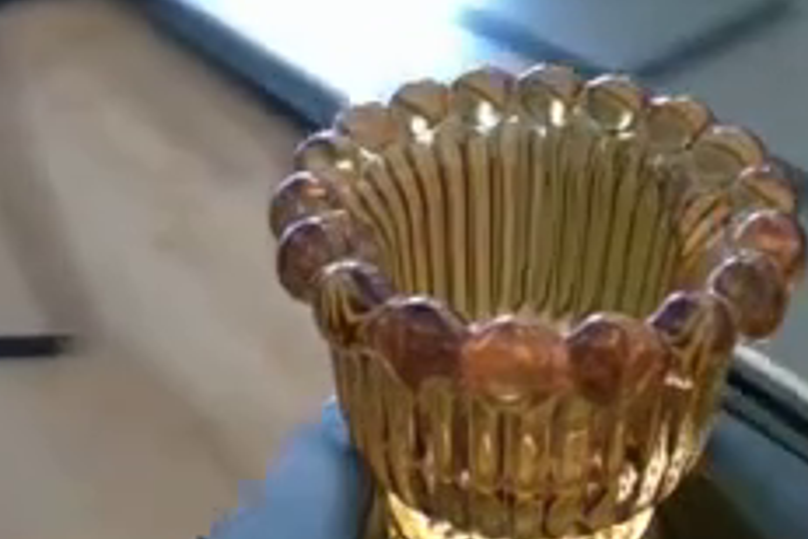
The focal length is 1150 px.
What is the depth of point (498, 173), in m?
0.104
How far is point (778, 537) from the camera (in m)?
0.075
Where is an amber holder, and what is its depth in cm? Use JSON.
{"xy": [540, 232], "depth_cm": 10.5}
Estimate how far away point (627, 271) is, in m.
0.102
